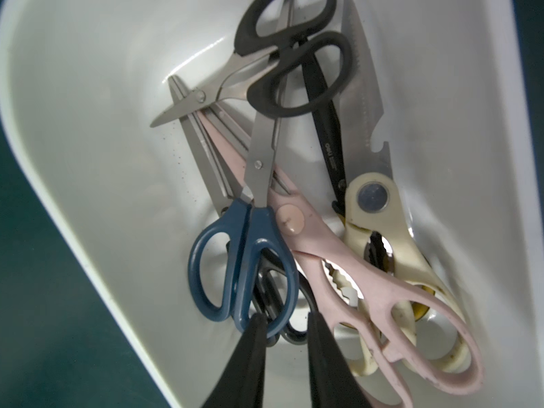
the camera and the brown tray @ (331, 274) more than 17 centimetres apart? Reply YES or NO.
This photo doesn't show any brown tray.
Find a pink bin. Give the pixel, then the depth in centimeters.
This photo doesn't show any pink bin.
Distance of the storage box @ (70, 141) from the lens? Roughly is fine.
10 centimetres
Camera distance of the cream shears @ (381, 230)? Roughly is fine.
12 centimetres
